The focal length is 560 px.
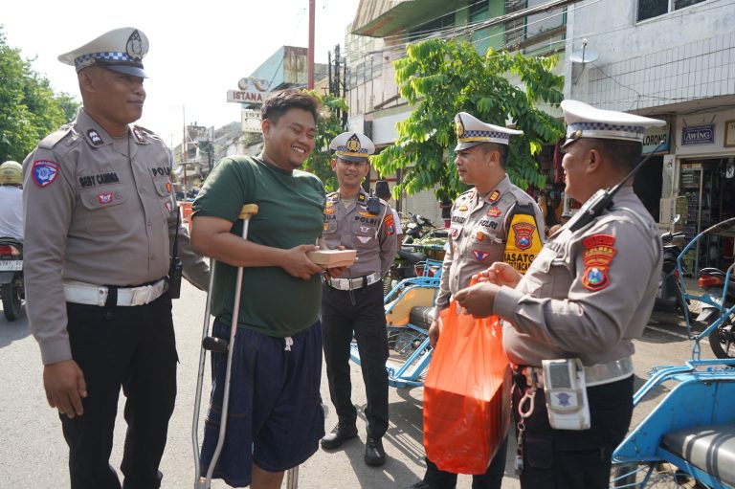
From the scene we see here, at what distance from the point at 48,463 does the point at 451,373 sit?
274cm

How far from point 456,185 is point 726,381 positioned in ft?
16.0

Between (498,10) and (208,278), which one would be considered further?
(498,10)

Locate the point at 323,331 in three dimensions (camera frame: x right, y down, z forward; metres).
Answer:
(-0.31, 0.62, 3.96)

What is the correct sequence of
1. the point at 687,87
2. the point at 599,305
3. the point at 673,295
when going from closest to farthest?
the point at 599,305 < the point at 673,295 < the point at 687,87

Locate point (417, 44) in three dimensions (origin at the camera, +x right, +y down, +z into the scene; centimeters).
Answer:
(65, -258, 715)

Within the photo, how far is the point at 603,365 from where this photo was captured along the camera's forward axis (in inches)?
75.2

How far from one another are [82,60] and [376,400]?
256 centimetres

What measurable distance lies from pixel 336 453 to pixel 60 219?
2.42 m

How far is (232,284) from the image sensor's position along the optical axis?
2324 millimetres

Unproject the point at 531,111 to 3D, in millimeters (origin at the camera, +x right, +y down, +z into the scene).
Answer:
(2115, -1714, 7156)

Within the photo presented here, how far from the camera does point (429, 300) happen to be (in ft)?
17.6

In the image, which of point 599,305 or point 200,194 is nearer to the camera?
point 599,305

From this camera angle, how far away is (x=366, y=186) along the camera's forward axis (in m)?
17.1

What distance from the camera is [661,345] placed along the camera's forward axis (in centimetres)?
647

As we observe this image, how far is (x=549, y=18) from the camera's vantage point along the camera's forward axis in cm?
1275

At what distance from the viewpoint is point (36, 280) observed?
81.8 inches

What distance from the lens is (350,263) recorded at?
94.3 inches

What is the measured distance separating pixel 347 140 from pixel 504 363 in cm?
230

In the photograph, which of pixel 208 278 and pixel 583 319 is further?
pixel 208 278

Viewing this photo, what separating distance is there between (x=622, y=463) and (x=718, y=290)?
13.3 feet

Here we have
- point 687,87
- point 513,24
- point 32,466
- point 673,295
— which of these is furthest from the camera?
point 513,24

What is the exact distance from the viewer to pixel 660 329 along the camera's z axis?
7234mm
